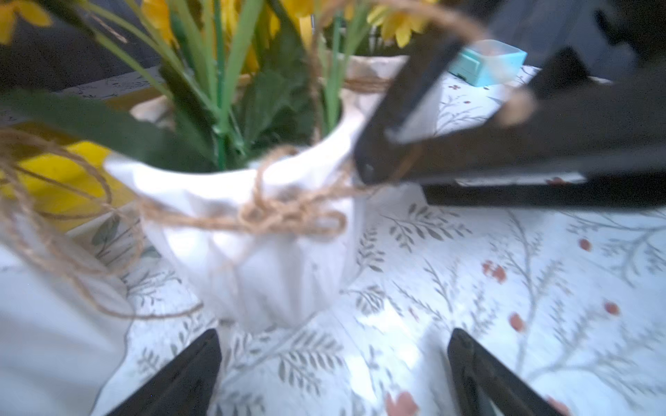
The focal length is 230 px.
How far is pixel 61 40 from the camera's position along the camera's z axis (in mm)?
351

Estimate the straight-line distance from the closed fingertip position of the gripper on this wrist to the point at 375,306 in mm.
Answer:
29

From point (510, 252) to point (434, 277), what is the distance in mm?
50

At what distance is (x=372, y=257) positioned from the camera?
134 mm

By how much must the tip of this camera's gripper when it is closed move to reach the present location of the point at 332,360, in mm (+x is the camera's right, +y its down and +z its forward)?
(0, 11, 5)

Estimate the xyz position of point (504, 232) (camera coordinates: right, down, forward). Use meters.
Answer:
(0.105, 0.014, 0.143)

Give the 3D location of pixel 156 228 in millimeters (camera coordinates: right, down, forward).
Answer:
(-54, 6, 71)

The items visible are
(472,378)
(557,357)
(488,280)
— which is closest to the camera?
(472,378)

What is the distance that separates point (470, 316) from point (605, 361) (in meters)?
0.052

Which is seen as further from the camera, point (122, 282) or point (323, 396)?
point (122, 282)

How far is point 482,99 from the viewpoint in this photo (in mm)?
264

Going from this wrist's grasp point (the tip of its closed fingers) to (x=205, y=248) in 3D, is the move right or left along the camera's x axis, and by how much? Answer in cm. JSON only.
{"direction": "left", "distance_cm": 3.9}

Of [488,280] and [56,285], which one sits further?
[488,280]

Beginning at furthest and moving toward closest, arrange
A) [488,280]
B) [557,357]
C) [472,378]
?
1. [488,280]
2. [557,357]
3. [472,378]

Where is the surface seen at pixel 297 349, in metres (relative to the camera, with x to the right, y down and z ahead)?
(-0.016, 0.059, 0.104)

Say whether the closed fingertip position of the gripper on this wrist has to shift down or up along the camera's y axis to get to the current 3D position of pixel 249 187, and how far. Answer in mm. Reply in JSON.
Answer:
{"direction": "up", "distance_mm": 56}

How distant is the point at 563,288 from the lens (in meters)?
0.119

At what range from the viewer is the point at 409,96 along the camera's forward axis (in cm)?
6.3

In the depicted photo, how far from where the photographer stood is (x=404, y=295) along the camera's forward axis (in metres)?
0.118

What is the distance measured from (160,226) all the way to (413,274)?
11.4 centimetres

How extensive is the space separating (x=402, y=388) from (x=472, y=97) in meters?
0.286

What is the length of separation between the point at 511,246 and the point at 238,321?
0.498 feet

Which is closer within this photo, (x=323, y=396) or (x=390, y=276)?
(x=323, y=396)

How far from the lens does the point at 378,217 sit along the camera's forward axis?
0.153m

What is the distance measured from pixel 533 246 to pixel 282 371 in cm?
15.0

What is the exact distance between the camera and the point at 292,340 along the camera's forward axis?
0.107 metres

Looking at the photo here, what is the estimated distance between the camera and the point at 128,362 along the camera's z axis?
0.104 m
